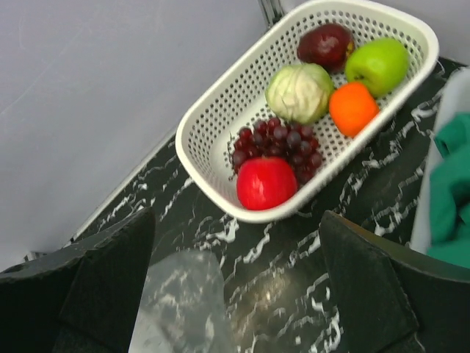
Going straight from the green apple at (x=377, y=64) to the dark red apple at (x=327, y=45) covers 89 mm.
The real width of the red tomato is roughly 77 mm.
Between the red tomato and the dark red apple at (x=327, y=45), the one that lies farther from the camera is the dark red apple.
